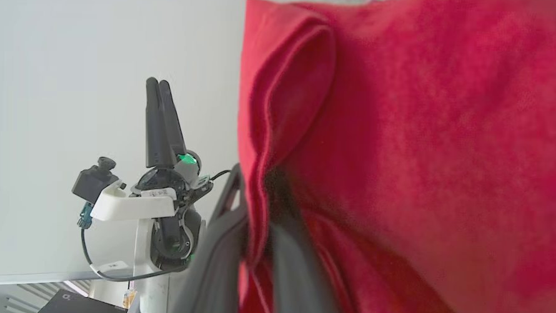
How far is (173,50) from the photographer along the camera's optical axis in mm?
778

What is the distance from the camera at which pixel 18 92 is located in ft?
2.337

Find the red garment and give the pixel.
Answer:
(450, 150)

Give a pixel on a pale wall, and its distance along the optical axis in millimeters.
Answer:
[44,55], 706 millimeters

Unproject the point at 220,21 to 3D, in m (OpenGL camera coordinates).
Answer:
(-0.151, 0.358, -0.790)

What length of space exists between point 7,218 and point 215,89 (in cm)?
69.8

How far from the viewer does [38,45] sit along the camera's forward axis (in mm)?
696

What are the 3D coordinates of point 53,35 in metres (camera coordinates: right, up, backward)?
(-0.558, 0.301, -0.700)

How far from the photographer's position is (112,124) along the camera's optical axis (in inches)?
30.95

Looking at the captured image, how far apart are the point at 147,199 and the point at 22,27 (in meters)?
0.710

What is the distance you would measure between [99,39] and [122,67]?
0.086 m

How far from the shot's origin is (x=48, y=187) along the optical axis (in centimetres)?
79.2

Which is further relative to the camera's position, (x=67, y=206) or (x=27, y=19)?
(x=67, y=206)

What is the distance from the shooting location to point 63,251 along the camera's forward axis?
0.851 metres

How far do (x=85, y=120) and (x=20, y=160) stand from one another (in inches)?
8.31

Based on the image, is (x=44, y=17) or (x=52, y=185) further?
(x=52, y=185)

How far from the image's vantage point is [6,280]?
2.722ft

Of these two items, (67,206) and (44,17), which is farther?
(67,206)

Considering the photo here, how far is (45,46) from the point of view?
0.701m
